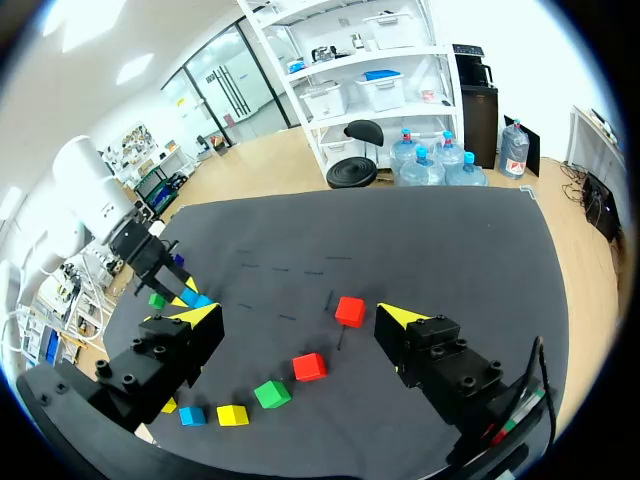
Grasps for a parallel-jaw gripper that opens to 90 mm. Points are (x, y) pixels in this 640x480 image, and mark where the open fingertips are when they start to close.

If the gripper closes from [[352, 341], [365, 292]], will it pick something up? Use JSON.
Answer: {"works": true}

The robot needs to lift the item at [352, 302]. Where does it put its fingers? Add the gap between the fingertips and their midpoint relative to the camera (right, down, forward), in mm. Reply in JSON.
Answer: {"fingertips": [[335, 311], [371, 318]], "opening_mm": 53, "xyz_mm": [62, 110, 262]}

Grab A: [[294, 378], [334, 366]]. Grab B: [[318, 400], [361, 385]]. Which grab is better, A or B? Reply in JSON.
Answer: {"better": "A", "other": "misses"}

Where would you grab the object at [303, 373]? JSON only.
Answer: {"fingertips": [[294, 373], [333, 363]]}

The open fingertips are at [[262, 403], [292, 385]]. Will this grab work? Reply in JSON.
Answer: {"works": true}

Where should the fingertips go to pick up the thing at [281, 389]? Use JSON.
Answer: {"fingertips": [[264, 377], [290, 413]]}

